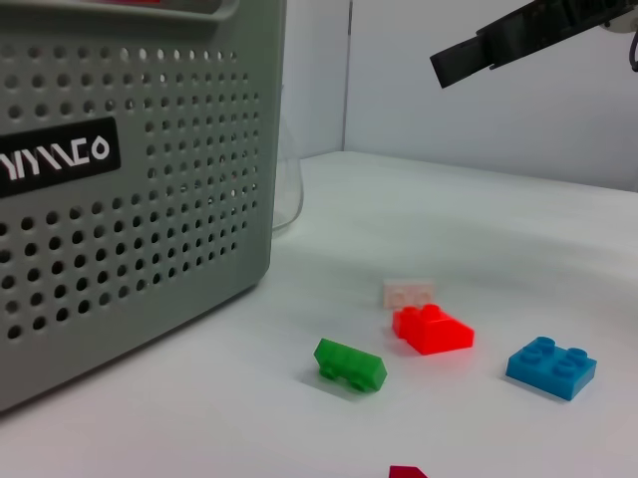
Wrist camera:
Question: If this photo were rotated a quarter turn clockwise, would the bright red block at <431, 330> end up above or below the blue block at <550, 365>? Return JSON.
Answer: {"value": "above"}

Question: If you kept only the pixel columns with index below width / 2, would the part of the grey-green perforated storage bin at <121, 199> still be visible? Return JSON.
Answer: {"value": "yes"}

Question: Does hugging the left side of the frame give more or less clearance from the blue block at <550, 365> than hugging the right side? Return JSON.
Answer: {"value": "more"}

